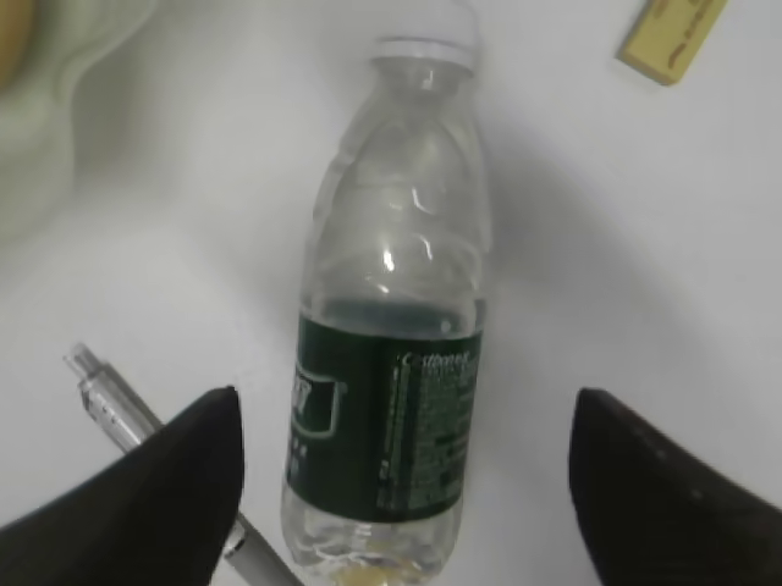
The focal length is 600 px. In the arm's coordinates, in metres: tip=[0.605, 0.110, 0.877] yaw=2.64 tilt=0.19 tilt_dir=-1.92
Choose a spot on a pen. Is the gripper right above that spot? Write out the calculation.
Pen: pixel (116, 410)
Spot straight below the gripper: (405, 355)
Error right in the picture ≈ -0.105 m
Error up in the picture ≈ -0.037 m
Picture right, in the arm's axes = (cos(yaw), sin(yaw)) = (cos(2.64), sin(2.64)) = (-0.877, 0.481)
Picture up, in the arm's axes = (-sin(yaw), cos(yaw)) = (-0.481, -0.877)
Move = error right · picture right + error up · picture up = -0.105 · (-0.877, 0.481) + (-0.037) · (-0.481, -0.877) = (0.110, -0.018) m
Goal = tip + move = (0.605, 0.110) + (0.110, -0.018) = (0.715, 0.092) m
Length of the move = √(0.110² + (-0.018)²) = 0.111 m
Lined up (within 0.02 m)? 0.111 ≥ 0.02, so no
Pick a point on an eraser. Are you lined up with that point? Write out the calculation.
Eraser: pixel (672, 37)
Spot straight below the gripper: (405, 355)
Error right in the picture ≈ 0.084 m
Error up in the picture ≈ 0.094 m
Picture right, in the arm's axes = (cos(yaw), sin(yaw)) = (cos(2.64), sin(2.64)) = (-0.877, 0.481)
Picture up, in the arm's axes = (-sin(yaw), cos(yaw)) = (-0.481, -0.877)
Move = error right · picture right + error up · picture up = 0.084 · (-0.877, 0.481) + 0.094 · (-0.481, -0.877) = (-0.119, -0.042) m
Goal = tip + move = (0.605, 0.110) + (-0.119, -0.042) = (0.486, 0.068) m
Length of the move = √((-0.119)² + (-0.042)²) = 0.126 m
Lined up (within 0.02 m)? 0.126 ≥ 0.02, so no
